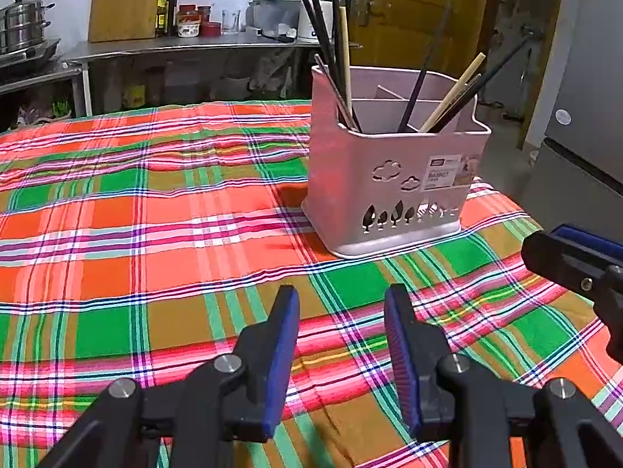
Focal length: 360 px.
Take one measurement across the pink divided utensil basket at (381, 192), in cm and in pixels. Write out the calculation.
True span ≈ 15.4 cm
Opposite edges: (309, 158), (477, 171)
Span in pixels = √((477 − 309)² + (171 − 158)²) = 169 px
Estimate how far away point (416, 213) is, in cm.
30.8
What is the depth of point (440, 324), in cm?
24.6
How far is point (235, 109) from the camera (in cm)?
58.7
